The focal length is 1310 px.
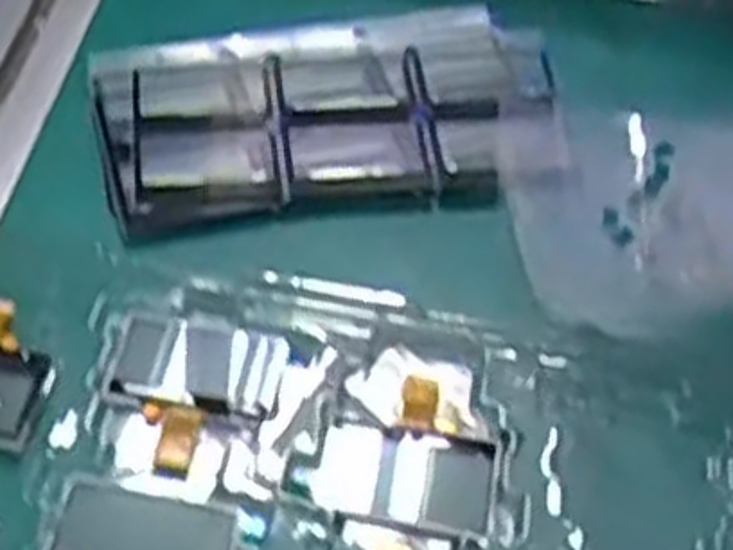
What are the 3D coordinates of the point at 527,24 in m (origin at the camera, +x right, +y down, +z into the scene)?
(0.058, -0.090, 0.480)

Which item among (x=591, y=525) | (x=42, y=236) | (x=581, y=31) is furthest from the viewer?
(x=581, y=31)

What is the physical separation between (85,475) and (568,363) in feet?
0.446

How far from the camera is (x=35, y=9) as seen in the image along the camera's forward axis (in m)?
0.471

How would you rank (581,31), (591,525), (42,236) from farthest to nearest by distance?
(581,31) > (42,236) > (591,525)

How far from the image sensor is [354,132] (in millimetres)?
433

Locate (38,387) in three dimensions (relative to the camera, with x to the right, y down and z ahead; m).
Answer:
(-0.089, 0.031, 0.352)

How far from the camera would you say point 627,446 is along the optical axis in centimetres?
36.3

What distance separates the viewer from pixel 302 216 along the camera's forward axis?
16.26 inches

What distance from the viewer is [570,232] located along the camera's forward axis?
1.337ft

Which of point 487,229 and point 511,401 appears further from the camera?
point 487,229

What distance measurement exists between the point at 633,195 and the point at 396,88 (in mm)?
87

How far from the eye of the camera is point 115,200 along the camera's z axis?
0.405 m

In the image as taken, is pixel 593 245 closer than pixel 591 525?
No

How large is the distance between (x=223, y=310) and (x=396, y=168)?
0.269 ft

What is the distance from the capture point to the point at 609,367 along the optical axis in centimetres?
36.8

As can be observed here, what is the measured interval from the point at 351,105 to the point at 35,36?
116 millimetres

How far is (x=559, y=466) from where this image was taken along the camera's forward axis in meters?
0.351

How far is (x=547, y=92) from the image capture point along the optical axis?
44.1 centimetres

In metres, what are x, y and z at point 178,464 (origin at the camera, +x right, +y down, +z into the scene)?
(-0.050, 0.050, 0.344)

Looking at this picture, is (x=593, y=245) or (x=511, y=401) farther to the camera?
(x=593, y=245)

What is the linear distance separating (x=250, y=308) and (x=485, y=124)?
0.346 ft

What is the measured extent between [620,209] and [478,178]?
0.044 meters
